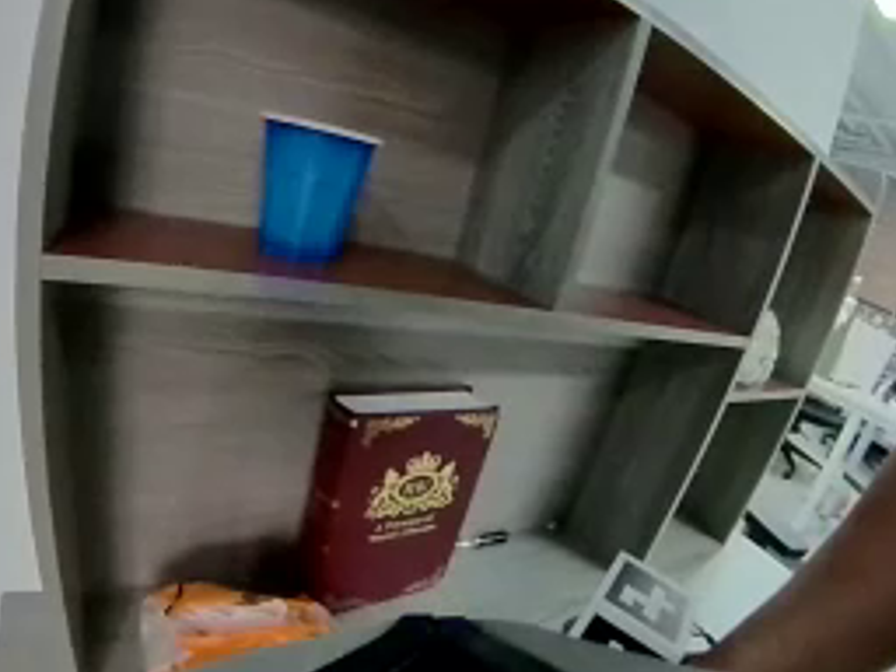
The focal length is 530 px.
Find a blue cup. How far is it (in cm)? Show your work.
Location: (320, 183)
Opposite edges: (262, 184), (357, 208)
Apparent size = √((357 − 262)² + (208 − 184)²) = 98 px
True size ≈ 5.5 cm
Depth = focal length × true size ÷ apparent size = 530 × 5.5 ÷ 98 = 29.7 cm
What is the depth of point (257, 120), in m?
0.336
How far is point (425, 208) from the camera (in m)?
0.426
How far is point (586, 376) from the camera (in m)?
0.619
